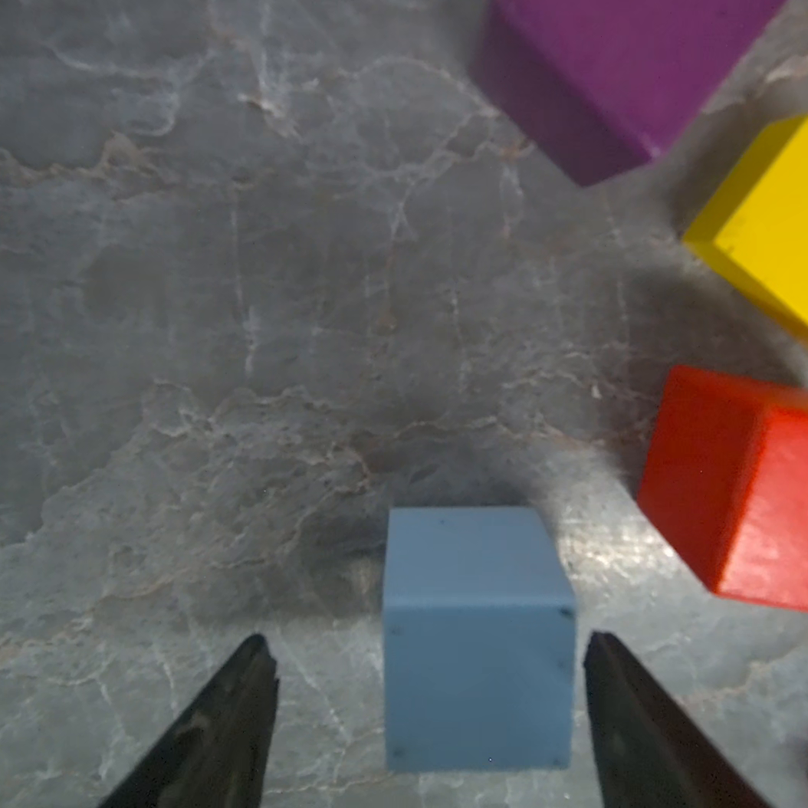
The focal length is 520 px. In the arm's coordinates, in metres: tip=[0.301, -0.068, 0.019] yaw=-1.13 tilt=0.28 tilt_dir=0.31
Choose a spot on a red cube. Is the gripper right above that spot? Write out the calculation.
Red cube: pixel (787, 492)
Where the gripper would land: (429, 643)
Offset right in the picture ≈ 0.052 m
Offset up in the picture ≈ 0.034 m
Picture right, in the arm's axes = (cos(yaw), sin(yaw)) = (cos(-1.13), sin(-1.13)) = (0.427, -0.904)
Picture up, in the arm's axes = (-sin(yaw), cos(yaw)) = (0.904, 0.427)
Move = offset right * picture right + offset up * picture up = 0.052 * (0.427, -0.904) + 0.034 * (0.904, 0.427) = (0.053, -0.032) m
Goal = tip + move = (0.301, -0.068) + (0.053, -0.032) = (0.354, -0.100) m
Distance to move = sqrt(0.053^2 + (-0.032)^2) = 0.062 m
Lined up (within 0.02 m)? 0.062 >= 0.02, so no
